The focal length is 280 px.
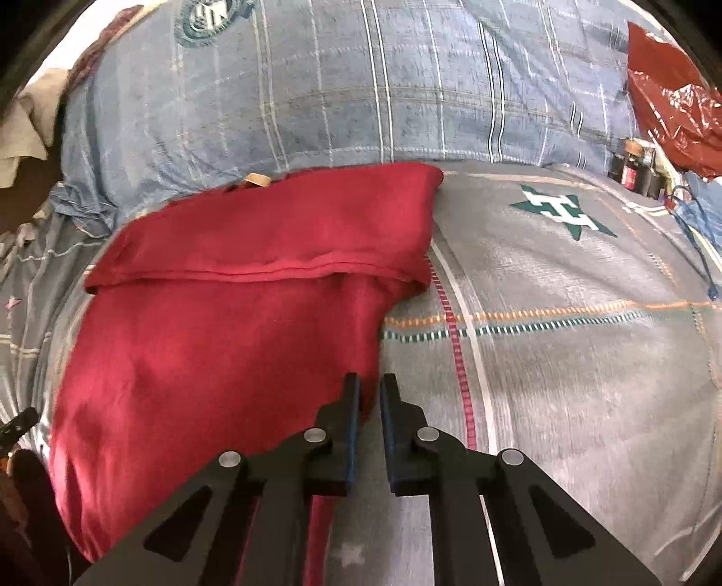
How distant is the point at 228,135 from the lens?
31.6 centimetres

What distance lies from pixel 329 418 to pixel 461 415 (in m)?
0.066

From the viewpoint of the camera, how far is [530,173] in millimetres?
273

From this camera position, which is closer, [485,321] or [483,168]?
[485,321]

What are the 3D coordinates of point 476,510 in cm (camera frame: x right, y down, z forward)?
(2.7, 4.9, 4.7)

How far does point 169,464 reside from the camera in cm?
10.2

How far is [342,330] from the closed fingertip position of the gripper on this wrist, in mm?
33

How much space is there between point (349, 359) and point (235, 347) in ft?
0.227

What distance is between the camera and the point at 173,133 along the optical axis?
0.303 m

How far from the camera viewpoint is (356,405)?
9.6 centimetres

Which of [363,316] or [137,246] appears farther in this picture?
[137,246]

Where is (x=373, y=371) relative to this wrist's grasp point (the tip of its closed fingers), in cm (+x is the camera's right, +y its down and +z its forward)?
(0.5, -0.2, 0.6)

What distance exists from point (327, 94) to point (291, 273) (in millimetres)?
279

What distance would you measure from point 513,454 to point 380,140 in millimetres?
366

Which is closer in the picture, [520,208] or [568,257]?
[568,257]

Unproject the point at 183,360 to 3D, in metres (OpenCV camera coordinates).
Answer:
(-0.115, 0.038, 0.149)

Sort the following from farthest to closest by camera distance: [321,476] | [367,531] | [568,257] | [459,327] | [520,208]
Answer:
[520,208] → [568,257] → [459,327] → [367,531] → [321,476]

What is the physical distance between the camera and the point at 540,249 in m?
0.175

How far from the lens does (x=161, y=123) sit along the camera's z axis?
290 millimetres

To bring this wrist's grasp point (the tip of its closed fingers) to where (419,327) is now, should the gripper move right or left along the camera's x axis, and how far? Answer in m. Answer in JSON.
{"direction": "right", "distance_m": 0.031}

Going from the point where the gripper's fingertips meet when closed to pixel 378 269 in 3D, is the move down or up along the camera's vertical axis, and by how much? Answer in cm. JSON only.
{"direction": "up", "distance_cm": 5.4}

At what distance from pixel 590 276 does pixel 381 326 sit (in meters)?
0.160

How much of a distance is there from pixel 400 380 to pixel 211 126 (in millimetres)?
423

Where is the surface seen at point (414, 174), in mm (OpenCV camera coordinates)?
(45, -110, 218)

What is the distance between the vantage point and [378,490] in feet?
0.328

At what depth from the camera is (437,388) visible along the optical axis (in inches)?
5.00

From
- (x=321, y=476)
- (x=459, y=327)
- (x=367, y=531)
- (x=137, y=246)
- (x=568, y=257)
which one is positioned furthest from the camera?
(x=137, y=246)
